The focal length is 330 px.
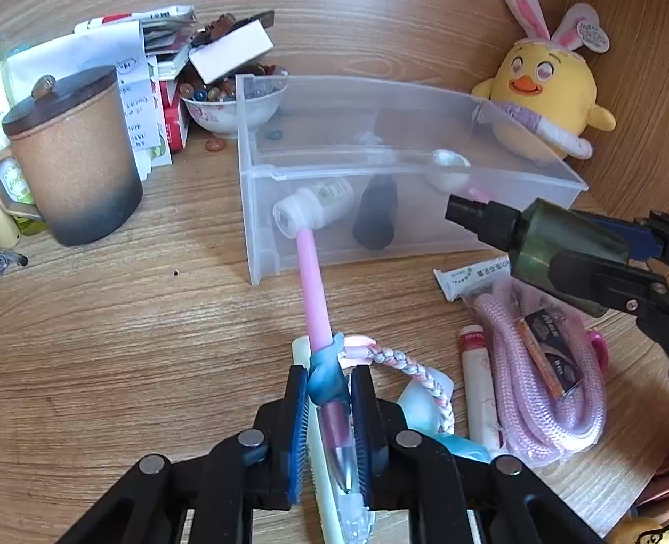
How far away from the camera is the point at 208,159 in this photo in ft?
0.903

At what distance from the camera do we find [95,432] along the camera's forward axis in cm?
11.6

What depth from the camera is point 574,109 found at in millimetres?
276

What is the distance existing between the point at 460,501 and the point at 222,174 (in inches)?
10.82

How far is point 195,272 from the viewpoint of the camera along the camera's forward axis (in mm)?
189

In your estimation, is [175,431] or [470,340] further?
[470,340]

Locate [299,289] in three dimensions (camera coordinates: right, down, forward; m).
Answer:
(-0.021, 0.010, 0.191)

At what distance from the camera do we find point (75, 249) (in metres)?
0.189

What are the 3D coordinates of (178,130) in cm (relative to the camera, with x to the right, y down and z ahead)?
(-13.7, -12.8, 24.8)

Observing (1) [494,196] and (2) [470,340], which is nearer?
(2) [470,340]

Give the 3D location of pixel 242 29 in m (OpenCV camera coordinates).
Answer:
(-0.081, -0.220, 0.225)

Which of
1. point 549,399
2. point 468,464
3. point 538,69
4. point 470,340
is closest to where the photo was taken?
point 468,464

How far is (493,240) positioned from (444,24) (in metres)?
0.368

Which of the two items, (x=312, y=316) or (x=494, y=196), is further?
(x=494, y=196)

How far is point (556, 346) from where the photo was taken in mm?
140

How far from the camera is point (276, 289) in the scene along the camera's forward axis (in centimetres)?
18.9

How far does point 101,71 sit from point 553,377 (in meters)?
0.316

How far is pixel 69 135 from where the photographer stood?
0.132 m

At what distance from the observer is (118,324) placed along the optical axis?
0.518 ft

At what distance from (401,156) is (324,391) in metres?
0.263

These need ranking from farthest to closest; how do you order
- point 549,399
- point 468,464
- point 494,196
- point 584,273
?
point 494,196, point 549,399, point 584,273, point 468,464

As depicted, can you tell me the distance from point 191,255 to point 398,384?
0.488 ft

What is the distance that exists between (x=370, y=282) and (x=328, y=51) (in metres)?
0.296
